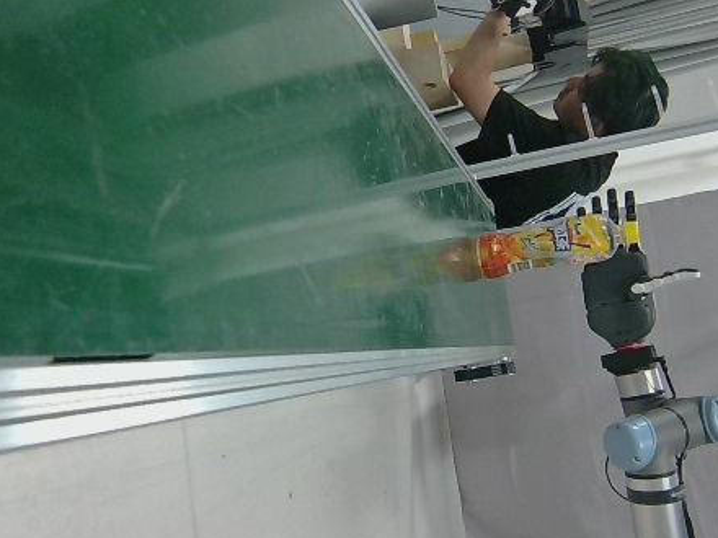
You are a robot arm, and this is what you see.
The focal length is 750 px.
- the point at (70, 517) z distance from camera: 46.7 cm.
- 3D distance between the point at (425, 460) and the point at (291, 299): 114.3 cm.
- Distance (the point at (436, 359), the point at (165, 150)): 47.0 cm.
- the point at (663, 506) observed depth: 110.4 cm.
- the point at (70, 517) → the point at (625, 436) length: 85.9 cm.
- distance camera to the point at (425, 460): 140.7 cm.
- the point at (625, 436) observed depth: 110.4 cm.
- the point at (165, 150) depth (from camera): 23.9 cm.
